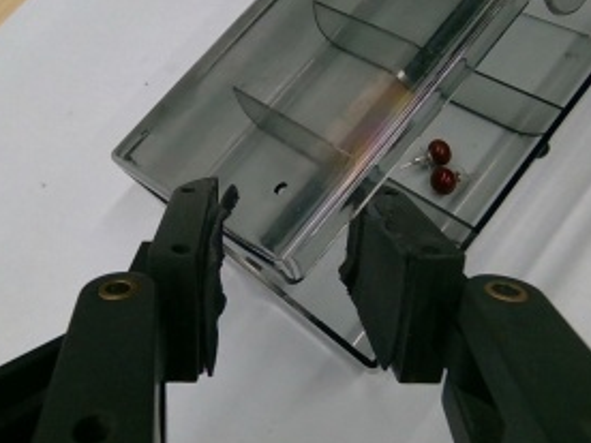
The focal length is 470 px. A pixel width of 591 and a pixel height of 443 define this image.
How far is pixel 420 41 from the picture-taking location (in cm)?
23.5

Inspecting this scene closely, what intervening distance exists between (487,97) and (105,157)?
0.613 ft

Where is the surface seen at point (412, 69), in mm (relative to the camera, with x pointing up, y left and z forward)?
(69, -52, 215)

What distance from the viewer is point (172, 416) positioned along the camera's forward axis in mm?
185

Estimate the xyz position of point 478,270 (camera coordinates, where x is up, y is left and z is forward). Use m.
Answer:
(-0.019, -0.071, 0.189)

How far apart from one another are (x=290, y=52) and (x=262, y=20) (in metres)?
0.038

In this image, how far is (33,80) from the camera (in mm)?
273

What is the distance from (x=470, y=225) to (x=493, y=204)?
1.3 cm

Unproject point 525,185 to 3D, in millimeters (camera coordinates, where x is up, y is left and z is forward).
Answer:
(15, -94, 199)

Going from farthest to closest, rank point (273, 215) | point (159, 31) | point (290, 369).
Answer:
point (159, 31)
point (273, 215)
point (290, 369)

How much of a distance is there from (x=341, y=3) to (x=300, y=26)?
0.032 metres

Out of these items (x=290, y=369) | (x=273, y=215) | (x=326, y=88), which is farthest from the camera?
(x=326, y=88)

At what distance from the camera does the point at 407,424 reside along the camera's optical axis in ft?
0.566

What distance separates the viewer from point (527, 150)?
204 mm

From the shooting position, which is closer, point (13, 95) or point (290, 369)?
point (290, 369)

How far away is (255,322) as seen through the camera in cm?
19.5

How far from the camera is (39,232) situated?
230mm

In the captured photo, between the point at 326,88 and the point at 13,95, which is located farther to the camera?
the point at 13,95

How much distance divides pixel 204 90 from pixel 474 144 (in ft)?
0.394

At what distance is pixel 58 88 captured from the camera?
0.875 feet

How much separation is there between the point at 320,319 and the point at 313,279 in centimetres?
1.7

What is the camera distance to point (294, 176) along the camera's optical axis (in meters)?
0.217

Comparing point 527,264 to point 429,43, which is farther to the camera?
point 429,43
